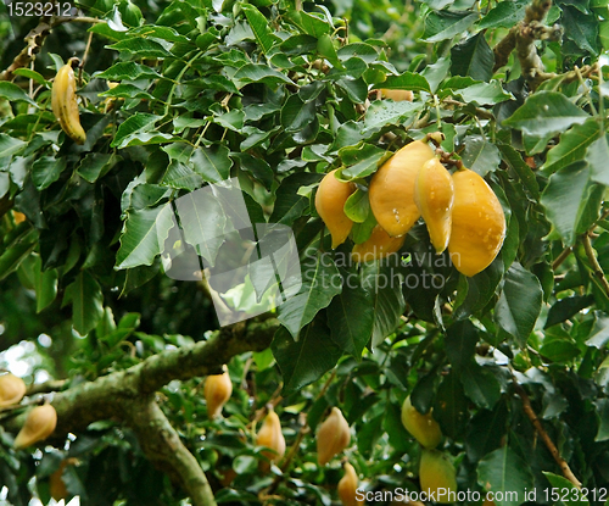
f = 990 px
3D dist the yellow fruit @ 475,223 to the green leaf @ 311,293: 182 mm
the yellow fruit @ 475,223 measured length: 91 mm
